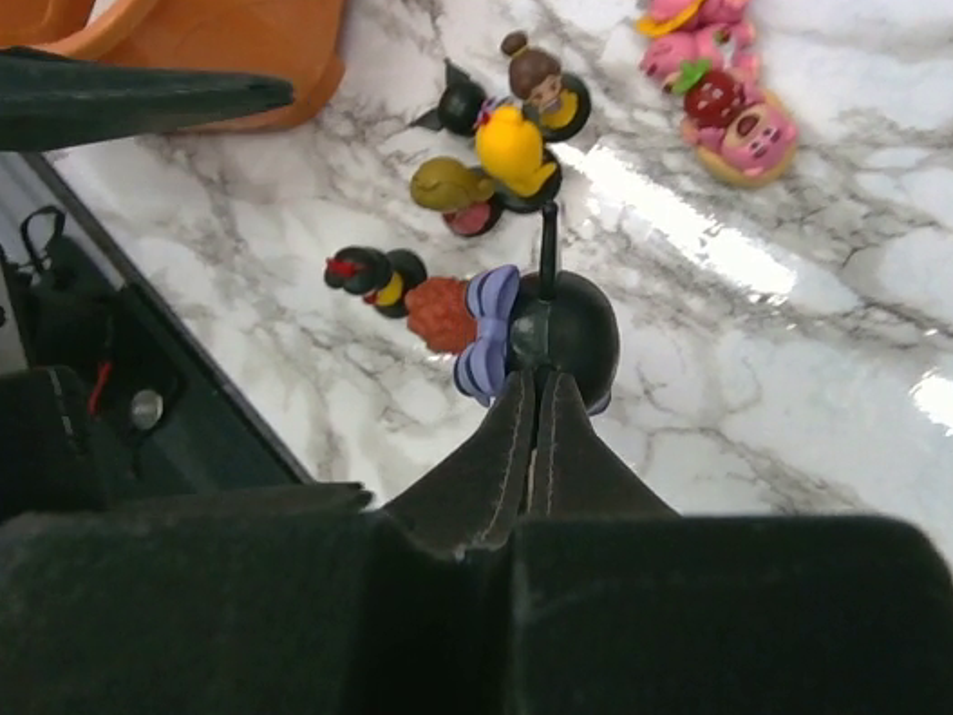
Operator: Before I do anything, I need to know how wide the brown-haired figurine @ [557, 96] is.
Robot: 28 mm
Operator: How wide is the yellow toy @ [509, 142], so I know how far to open the claw?
Robot: 36 mm
Operator: Distance of the brown-haired figurine @ [557, 96] relative to the yellow toy @ [509, 142]?
Robot: 49 mm
Operator: What's the physical length of the brown-haired figurine @ [557, 96]?
Robot: 72 mm
Operator: Please tell me the depth of the brown-haired figurine @ [557, 96] as seen from the camera.
Robot: 416 mm
